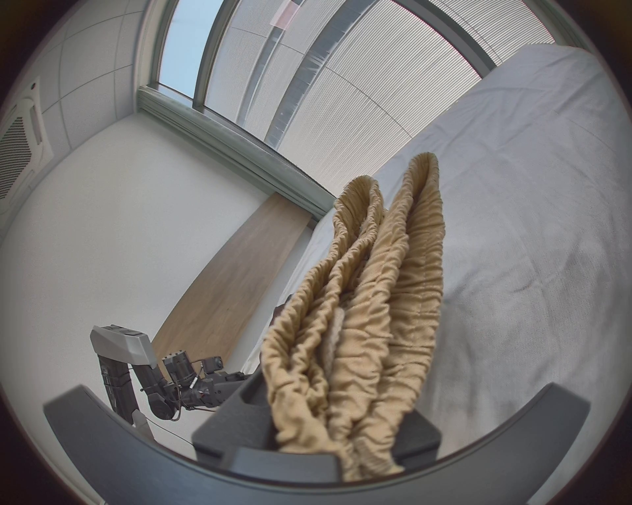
Depth order question: does the point at [442, 169] come after the point at [415, 150] going away from the camera? (yes/no)
Answer:
no
How far are the point at [415, 150] and the point at [197, 287] from each other in cm?
Answer:
~130.2 cm
Please compare the point at [385, 144] and the point at [227, 216] and say which is nearer to the camera.
Answer:
the point at [385, 144]
Tell me the distance between the point at [227, 216] and the point at [385, 144]. (in cm)
Answer:
~119.9 cm
